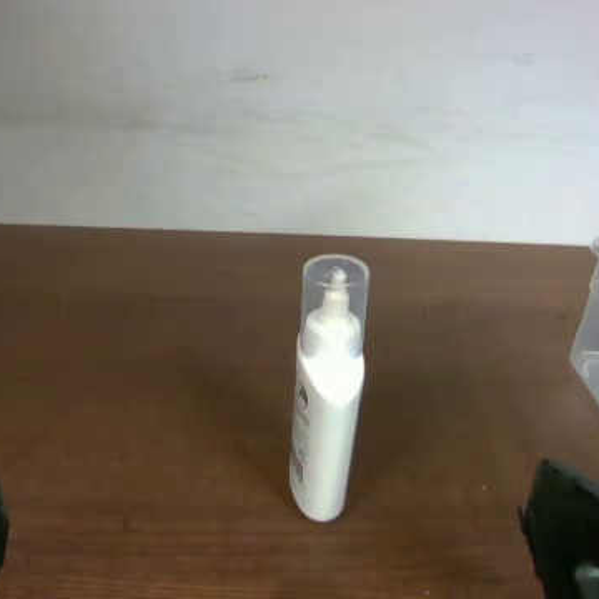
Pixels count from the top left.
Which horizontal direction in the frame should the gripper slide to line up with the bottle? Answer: right
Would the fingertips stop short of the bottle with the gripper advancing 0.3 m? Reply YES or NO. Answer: NO
